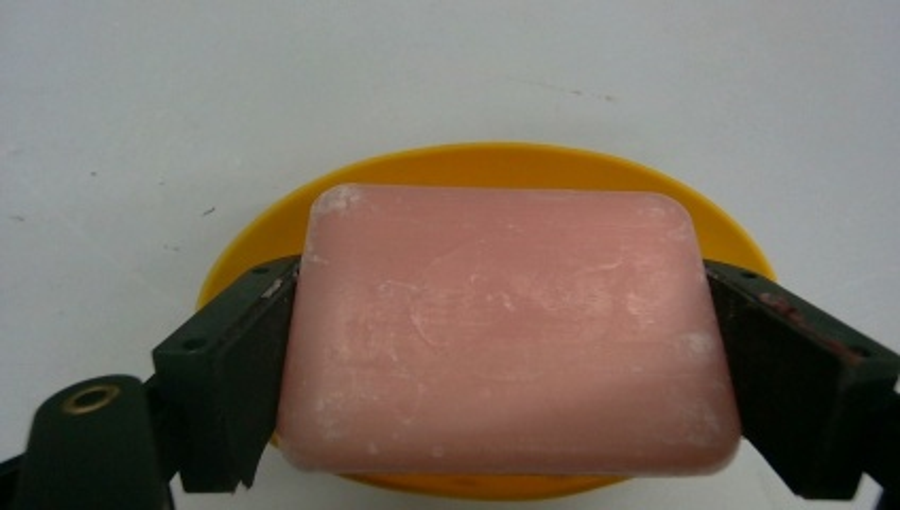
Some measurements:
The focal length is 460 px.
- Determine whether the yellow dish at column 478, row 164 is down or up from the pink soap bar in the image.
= up
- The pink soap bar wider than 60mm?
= no
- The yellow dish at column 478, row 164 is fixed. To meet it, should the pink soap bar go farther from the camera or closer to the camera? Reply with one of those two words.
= farther
